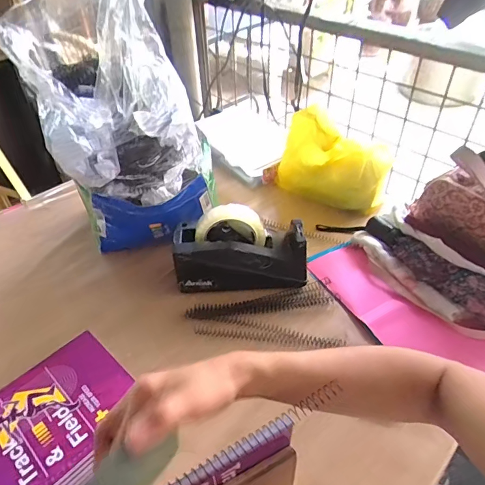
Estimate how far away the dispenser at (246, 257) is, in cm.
62.1
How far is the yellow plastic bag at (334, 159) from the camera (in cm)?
75.5
